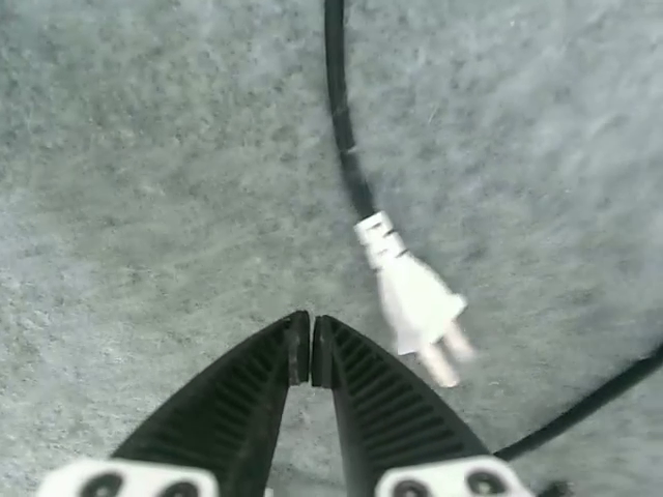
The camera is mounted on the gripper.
From where the picture was taken, point (426, 191) is about 0.140 metres away.
From the viewpoint of this photo, point (127, 268) is 0.155 metres away.
The segment joining point (384, 100) and point (568, 108) has a length of 0.050 metres.
The camera's distance to point (384, 100) comes out to 0.129 metres.
When point (587, 335) and point (568, 108) are compared by distance to the camera, the closer is point (568, 108).
